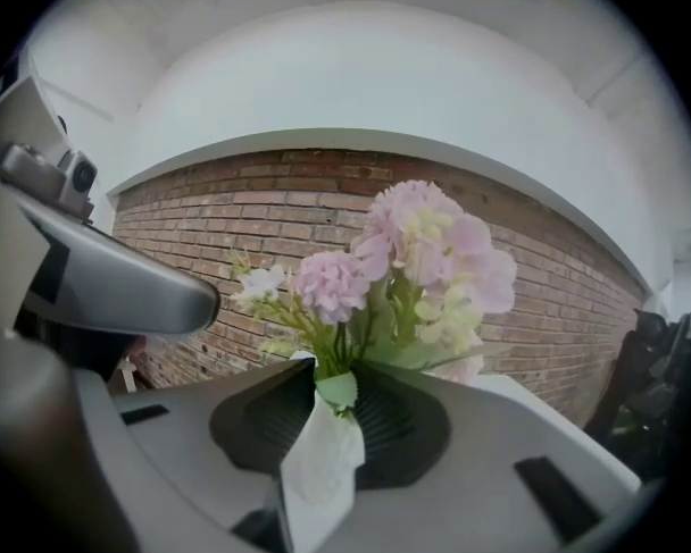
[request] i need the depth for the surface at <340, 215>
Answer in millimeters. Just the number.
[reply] 532
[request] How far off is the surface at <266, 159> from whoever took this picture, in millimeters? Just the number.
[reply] 553
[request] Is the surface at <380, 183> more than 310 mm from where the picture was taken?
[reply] yes
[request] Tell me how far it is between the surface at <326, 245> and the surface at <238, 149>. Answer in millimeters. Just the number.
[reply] 502
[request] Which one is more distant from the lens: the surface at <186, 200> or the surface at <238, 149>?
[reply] surface at <186, 200>
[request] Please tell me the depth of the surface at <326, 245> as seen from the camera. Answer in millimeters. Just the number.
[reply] 536
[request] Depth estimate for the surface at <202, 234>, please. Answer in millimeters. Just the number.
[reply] 580
